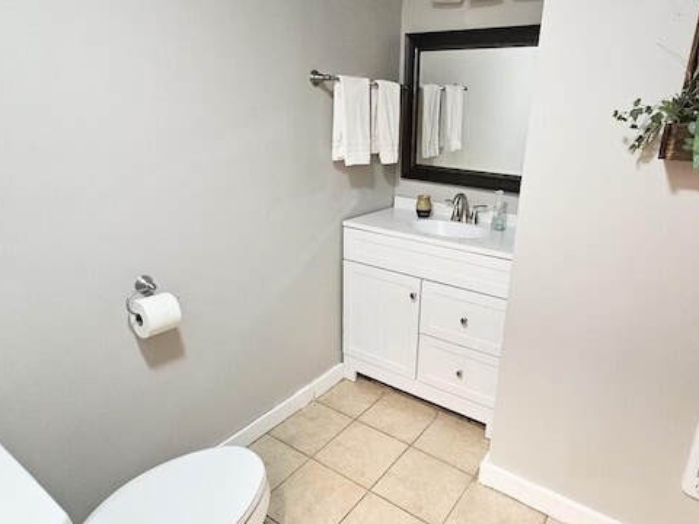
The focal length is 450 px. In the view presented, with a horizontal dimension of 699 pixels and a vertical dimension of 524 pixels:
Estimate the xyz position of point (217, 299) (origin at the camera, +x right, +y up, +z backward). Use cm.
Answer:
(-48, -14, -172)

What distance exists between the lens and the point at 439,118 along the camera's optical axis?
2.24 metres

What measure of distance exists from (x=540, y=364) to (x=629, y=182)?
0.64 meters

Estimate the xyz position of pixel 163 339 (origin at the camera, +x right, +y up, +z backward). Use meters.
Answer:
(-0.61, -0.26, -1.57)

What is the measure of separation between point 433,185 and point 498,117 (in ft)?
1.53

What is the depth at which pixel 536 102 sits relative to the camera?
128cm

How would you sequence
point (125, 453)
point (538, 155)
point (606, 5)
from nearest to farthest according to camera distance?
point (606, 5) → point (538, 155) → point (125, 453)

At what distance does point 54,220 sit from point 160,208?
0.96 ft

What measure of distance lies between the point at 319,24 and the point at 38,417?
1642 millimetres

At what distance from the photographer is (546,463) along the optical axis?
5.06 feet

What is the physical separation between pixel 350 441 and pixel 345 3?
1.87 meters

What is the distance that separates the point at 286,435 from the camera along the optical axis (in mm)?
2034

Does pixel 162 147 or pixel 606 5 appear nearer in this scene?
pixel 606 5

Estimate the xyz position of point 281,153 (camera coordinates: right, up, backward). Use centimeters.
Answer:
(-26, 43, -182)

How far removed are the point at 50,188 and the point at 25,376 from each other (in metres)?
0.50

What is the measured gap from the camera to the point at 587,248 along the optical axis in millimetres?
1282

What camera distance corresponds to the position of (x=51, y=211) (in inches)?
48.9

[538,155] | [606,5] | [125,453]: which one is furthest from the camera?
[125,453]

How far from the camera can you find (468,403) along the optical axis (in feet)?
6.52

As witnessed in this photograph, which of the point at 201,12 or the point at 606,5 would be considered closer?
the point at 606,5

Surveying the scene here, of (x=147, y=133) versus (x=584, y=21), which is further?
(x=147, y=133)

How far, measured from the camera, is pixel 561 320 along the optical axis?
1.38 m

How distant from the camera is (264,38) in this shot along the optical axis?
1652mm
